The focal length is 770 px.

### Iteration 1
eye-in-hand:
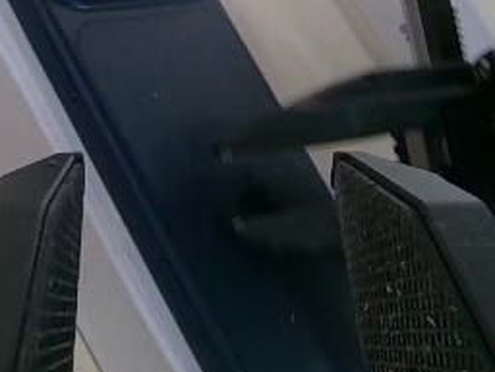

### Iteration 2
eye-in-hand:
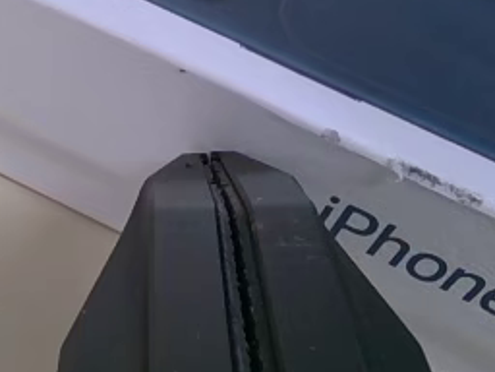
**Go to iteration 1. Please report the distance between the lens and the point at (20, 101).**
0.158 metres

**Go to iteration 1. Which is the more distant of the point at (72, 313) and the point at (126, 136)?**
the point at (126, 136)

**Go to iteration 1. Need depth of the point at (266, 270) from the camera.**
0.182 metres

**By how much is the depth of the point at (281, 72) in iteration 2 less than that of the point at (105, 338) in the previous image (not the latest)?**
0.064 metres

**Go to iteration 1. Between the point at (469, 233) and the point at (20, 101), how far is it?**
0.108 metres

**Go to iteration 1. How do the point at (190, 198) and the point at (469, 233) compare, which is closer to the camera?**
the point at (469, 233)

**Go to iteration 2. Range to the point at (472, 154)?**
0.098 metres

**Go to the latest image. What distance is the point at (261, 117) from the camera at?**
0.095 metres

